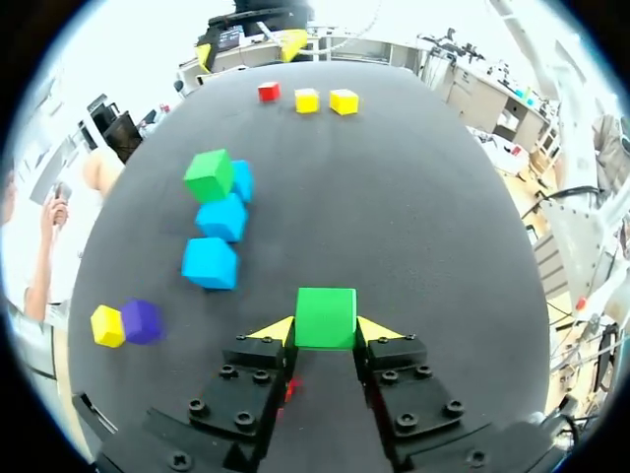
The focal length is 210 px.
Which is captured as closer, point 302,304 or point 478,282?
point 302,304

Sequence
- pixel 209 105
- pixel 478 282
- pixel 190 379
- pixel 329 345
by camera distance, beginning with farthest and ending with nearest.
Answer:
pixel 209 105, pixel 478 282, pixel 190 379, pixel 329 345

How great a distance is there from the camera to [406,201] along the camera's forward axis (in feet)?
0.62

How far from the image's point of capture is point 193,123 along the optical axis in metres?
0.29

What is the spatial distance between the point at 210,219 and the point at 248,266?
49 mm

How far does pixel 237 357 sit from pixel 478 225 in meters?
0.24

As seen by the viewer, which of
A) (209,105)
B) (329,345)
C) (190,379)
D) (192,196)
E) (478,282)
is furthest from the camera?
(209,105)

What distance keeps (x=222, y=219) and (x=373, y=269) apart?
0.12 meters

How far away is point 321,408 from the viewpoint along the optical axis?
0.11 m

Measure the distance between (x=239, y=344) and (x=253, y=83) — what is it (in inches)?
21.52

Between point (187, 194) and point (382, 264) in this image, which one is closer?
point (382, 264)

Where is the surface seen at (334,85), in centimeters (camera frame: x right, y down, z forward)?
(2.0, -32.4, 34.2)

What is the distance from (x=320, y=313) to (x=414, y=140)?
0.856 ft

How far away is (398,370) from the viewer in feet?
0.21

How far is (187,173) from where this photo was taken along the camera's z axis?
0.13 metres

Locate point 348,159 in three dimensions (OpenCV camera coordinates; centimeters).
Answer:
(2.7, -9.2, 21.8)

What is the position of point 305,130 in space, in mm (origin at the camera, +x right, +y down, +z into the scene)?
(-25, -148, 249)

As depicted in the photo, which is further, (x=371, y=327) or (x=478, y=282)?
(x=478, y=282)

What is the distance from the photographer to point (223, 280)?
0.13 meters

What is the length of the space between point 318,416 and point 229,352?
0.304 feet

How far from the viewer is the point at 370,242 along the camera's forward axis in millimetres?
168

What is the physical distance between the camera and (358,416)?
104mm

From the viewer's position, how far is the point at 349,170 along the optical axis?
0.21 metres
